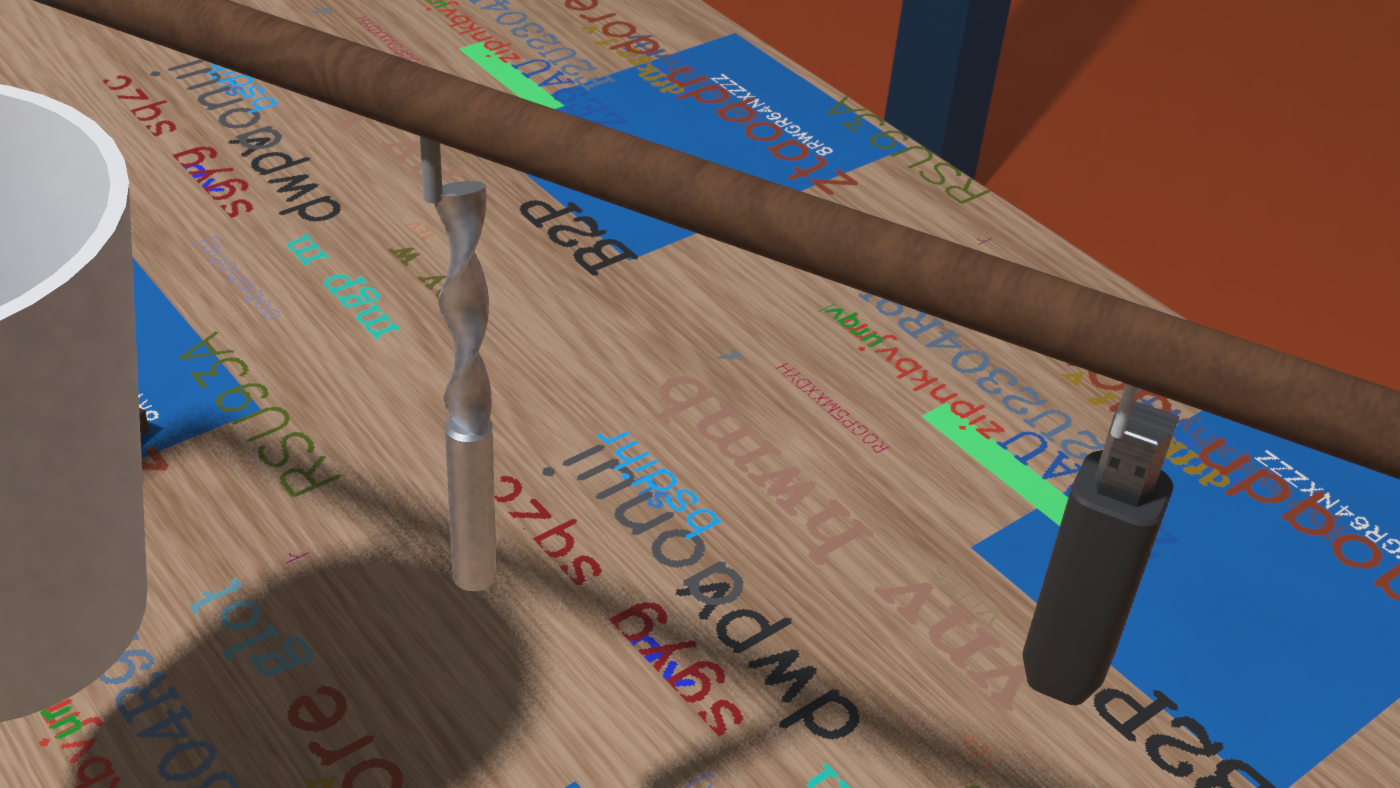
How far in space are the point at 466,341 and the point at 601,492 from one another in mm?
211

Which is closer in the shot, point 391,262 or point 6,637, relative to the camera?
point 6,637

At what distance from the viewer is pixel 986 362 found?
1.760 ft

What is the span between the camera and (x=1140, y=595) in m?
0.461

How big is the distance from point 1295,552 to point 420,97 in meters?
0.335

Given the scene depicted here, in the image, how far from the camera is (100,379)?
0.909ft

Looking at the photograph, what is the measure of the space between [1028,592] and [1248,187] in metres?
1.658

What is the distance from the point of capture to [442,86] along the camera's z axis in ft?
0.780

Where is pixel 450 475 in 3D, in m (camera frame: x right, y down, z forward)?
(-0.045, 0.015, 0.292)

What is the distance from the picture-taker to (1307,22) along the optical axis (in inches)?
91.54

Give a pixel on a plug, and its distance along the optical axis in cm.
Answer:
(1099, 558), 22.9 cm

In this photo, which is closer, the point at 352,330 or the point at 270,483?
the point at 270,483

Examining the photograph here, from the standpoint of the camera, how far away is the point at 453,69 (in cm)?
65.7

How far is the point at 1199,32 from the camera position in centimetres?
228.1

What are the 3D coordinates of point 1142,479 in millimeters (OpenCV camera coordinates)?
(60, 12, 221)

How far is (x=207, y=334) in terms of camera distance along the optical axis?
1.713 feet

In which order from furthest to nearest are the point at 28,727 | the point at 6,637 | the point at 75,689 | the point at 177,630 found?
the point at 177,630
the point at 28,727
the point at 75,689
the point at 6,637

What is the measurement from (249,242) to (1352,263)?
1599 mm
